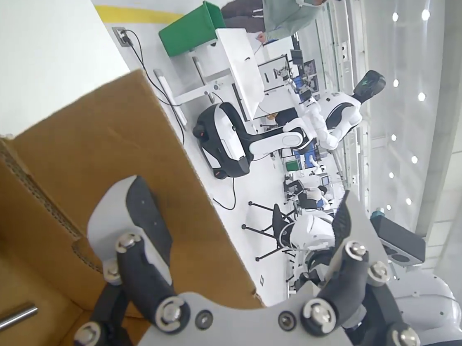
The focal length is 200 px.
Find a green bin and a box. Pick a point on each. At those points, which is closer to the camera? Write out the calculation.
Green bin: at (196, 28), depth: about 144.8 cm
Box: at (40, 183), depth: about 12.8 cm
Compare the depths: 12.8 < 144.8
Answer: box
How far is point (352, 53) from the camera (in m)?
5.000
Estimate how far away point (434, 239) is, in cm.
544.5
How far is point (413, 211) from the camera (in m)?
5.851
